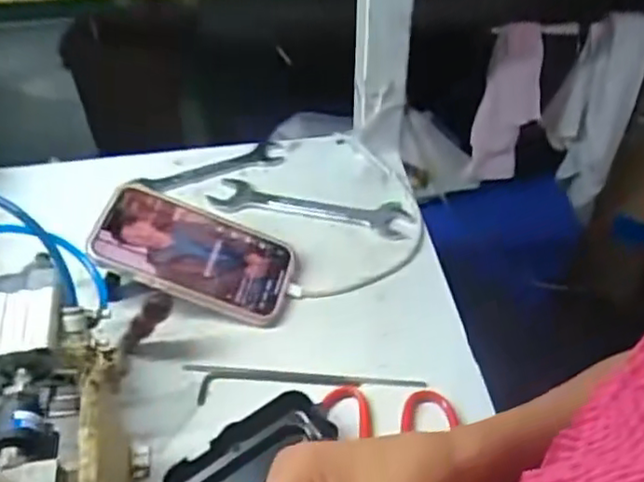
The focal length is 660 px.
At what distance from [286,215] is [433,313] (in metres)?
0.16

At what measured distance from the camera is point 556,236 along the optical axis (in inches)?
44.90

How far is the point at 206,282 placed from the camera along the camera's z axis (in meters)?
0.52

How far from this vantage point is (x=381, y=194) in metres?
0.62

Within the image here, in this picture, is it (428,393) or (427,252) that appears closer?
(428,393)

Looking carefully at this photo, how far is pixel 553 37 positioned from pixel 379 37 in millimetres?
451

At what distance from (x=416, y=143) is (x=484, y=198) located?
0.496 feet

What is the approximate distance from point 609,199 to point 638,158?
0.08 metres

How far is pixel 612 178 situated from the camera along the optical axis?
3.624 ft

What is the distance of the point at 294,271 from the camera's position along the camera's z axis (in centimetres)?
54.5

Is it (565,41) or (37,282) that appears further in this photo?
(565,41)

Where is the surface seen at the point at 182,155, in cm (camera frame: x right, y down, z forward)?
(-13.3, -8.1, 64.5)

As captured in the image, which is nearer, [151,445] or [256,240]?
[151,445]

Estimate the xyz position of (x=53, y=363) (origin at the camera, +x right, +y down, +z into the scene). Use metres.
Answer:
(-0.156, 0.071, 0.398)

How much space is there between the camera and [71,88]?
1.89 m

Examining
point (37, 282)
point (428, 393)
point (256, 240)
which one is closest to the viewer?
point (37, 282)

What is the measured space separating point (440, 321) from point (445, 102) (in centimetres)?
71.7

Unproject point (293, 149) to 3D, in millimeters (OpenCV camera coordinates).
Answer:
(-28, -91, 661)

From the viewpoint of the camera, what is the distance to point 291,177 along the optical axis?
0.63m

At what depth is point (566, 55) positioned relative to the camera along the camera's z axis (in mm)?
955

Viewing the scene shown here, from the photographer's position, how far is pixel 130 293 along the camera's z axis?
1.789 feet

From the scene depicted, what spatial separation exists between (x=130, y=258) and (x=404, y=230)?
23.2 cm

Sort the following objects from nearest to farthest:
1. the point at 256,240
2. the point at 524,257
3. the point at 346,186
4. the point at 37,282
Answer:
1. the point at 37,282
2. the point at 256,240
3. the point at 346,186
4. the point at 524,257
